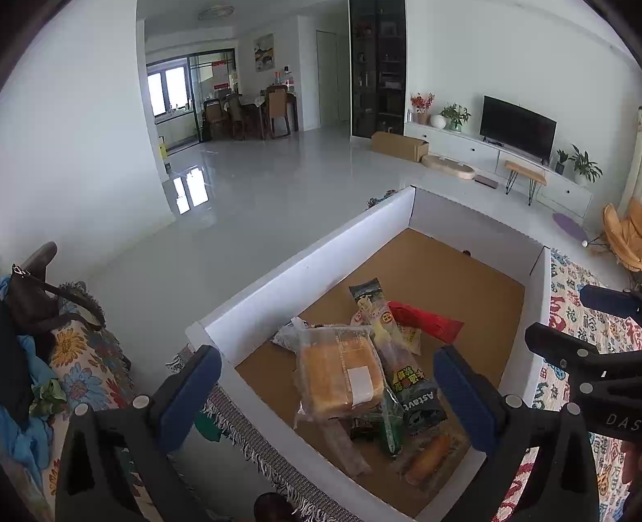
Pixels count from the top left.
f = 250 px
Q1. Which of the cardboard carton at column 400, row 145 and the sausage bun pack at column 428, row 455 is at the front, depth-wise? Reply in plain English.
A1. It's the sausage bun pack.

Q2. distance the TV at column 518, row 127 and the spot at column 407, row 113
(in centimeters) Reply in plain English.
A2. Estimated: 135 centimetres.

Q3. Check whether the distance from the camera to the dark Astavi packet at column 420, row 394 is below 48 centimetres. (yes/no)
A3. Yes

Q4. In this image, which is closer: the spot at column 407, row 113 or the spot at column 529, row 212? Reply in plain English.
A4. That's the spot at column 529, row 212.

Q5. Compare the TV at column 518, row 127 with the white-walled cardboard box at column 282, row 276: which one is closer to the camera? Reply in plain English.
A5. The white-walled cardboard box is the nearer one.

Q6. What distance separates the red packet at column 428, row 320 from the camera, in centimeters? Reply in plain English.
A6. Maybe 29 centimetres.

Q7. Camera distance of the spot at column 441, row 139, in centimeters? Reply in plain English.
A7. It's about 237 centimetres away.

